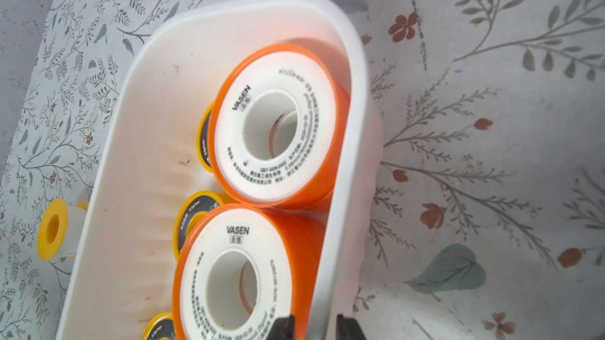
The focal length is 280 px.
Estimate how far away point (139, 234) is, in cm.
18.7
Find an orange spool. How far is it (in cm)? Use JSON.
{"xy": [277, 124], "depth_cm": 14.4}
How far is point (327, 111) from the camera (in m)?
0.118
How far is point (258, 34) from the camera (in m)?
0.148
